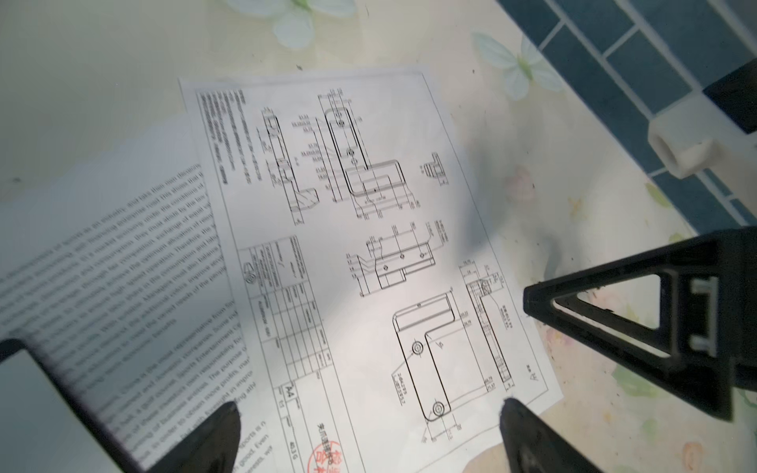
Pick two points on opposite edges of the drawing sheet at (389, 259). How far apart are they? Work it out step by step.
Real span ≈ 20.8 cm
Edges: (234, 298), (496, 233)
Span in pixels = √((496 - 234)² + (298 - 233)²) = 270 px
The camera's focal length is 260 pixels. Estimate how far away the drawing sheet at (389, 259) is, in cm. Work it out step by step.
Distance from the camera = focal length × real span / span in pixels = 260 × 20.8 / 270 = 20.0 cm
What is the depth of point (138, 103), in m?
0.174
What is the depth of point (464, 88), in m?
0.256
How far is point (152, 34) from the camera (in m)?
0.187
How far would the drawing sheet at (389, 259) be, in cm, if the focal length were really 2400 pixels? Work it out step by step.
Distance from the camera = focal length × real span / span in pixels = 2400 × 20.8 / 270 = 184.9 cm
